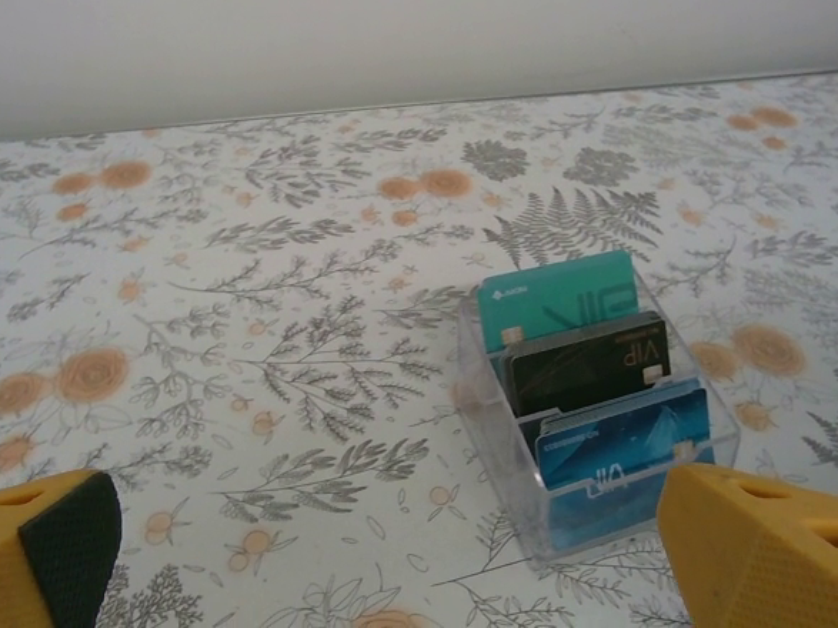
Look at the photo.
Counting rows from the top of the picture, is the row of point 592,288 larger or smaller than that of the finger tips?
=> The row number is smaller for point 592,288.
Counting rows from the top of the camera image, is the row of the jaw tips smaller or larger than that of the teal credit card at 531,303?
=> The row number is larger for the jaw tips.
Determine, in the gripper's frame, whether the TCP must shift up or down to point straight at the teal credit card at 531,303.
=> Move down.
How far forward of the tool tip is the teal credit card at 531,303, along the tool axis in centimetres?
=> 18.5cm.
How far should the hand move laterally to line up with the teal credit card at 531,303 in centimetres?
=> Should be 7.5cm to the right.
